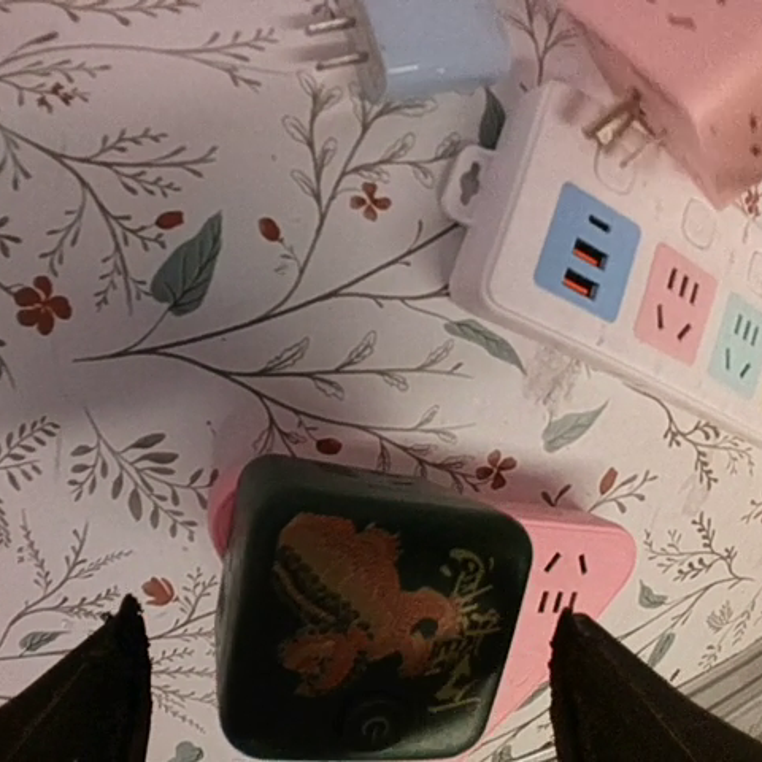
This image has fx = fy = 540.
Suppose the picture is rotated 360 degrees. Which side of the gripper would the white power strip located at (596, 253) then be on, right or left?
right
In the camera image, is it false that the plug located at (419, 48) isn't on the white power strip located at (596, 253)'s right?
no
